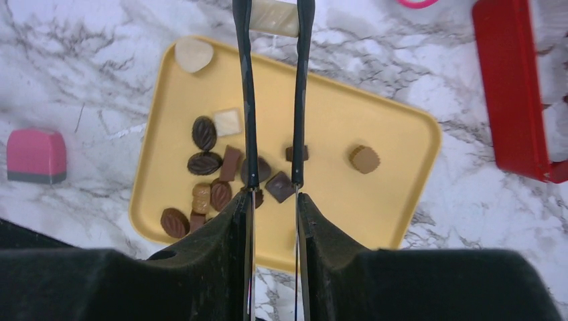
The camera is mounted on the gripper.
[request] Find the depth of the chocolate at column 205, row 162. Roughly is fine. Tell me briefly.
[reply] Roughly 30 centimetres.
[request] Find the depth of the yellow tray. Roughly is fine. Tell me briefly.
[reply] Roughly 34 centimetres.
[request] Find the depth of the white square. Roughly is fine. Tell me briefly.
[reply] Roughly 29 centimetres.
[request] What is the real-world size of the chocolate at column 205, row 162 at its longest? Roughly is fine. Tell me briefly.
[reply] Maybe 3 centimetres.
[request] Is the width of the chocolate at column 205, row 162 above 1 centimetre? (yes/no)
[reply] Yes
